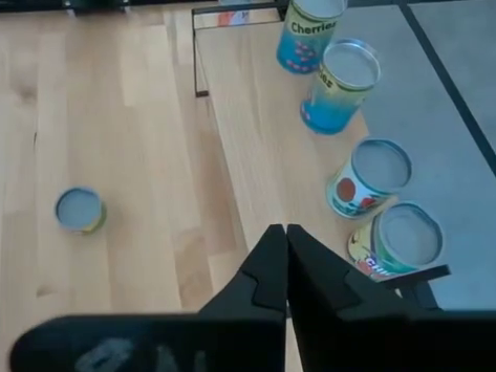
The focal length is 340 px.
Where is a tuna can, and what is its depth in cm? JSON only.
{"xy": [372, 175], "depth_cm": 33.6}
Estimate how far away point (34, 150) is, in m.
0.542
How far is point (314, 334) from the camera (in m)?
0.071
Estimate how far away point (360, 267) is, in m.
0.366
